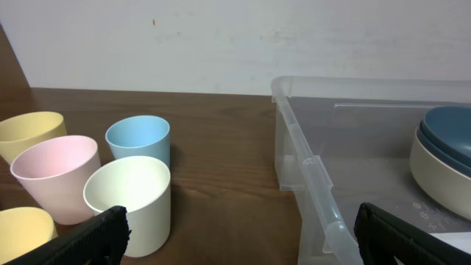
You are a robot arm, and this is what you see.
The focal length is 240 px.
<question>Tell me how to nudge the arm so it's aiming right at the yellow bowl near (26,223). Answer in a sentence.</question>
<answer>The horizontal and vertical correction to target the yellow bowl near (26,223) is 17.7 cm left and 8.4 cm down.</answer>
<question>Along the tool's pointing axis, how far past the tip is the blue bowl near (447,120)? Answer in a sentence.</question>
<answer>Along where the gripper points, the separation between its tips and the blue bowl near (447,120) is 24.4 cm.</answer>
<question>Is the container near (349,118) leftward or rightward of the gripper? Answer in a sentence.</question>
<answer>To grasp the container near (349,118), the jaws have to slide right.</answer>
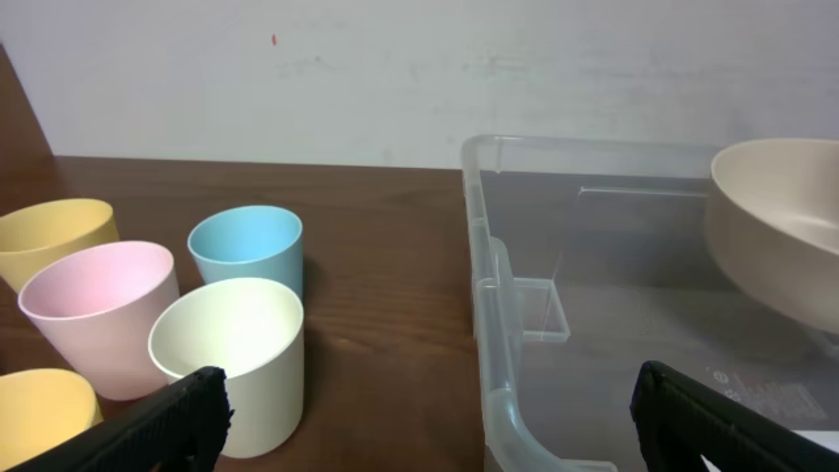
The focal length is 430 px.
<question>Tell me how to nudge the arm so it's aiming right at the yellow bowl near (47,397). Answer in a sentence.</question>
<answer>The horizontal and vertical correction to target the yellow bowl near (47,397) is 17.7 cm left and 8.4 cm down.</answer>
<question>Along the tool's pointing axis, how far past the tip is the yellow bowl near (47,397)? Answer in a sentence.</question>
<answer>Along where the gripper points, the separation between its tips and the yellow bowl near (47,397) is 7.5 cm.</answer>
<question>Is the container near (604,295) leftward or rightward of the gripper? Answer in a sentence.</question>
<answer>To grasp the container near (604,295), the jaws have to slide right.</answer>
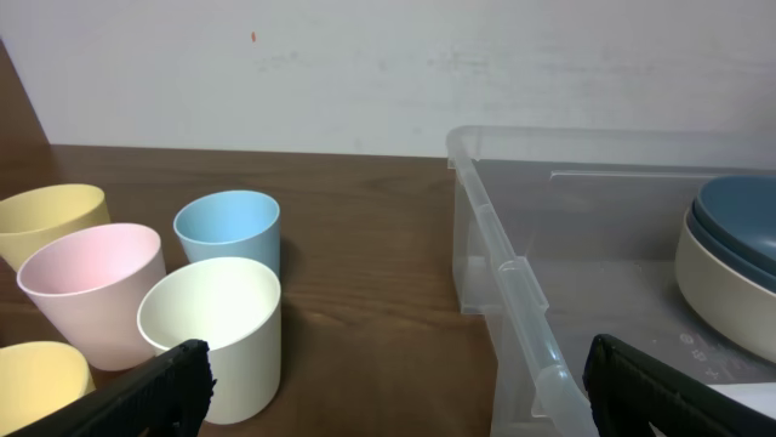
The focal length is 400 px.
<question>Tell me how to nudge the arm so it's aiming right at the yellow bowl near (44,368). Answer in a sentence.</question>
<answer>The horizontal and vertical correction to target the yellow bowl near (44,368) is 17.7 cm left and 8.4 cm down.</answer>
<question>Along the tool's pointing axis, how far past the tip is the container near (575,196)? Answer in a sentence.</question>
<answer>Along where the gripper points, the separation between its tips and the container near (575,196) is 25.1 cm.</answer>
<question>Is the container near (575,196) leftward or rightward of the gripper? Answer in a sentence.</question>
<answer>To grasp the container near (575,196), the jaws have to slide right.</answer>
